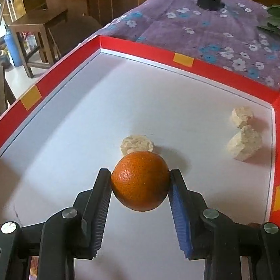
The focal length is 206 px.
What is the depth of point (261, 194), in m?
0.15
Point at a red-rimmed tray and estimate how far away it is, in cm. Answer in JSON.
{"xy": [61, 82], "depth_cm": 23.1}
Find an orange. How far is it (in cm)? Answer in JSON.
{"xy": [140, 180], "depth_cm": 10.0}
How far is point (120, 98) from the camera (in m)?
0.22
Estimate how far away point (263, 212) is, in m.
0.14
